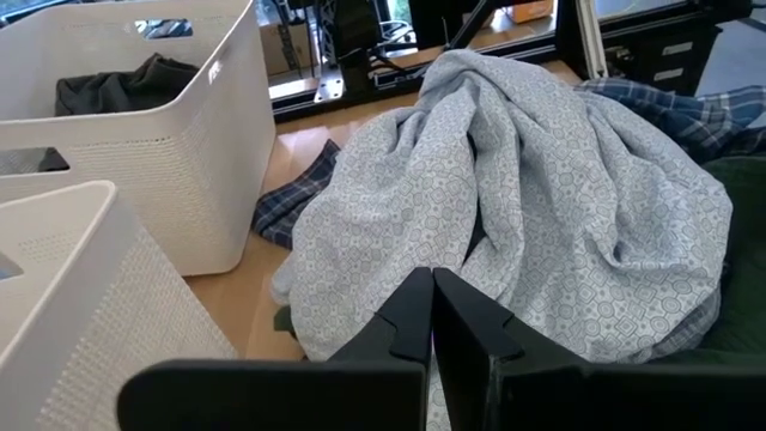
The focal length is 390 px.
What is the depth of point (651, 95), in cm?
36.5
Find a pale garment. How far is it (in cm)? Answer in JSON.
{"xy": [540, 205], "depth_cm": 22.2}
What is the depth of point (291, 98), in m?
0.718
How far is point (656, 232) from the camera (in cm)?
20.2
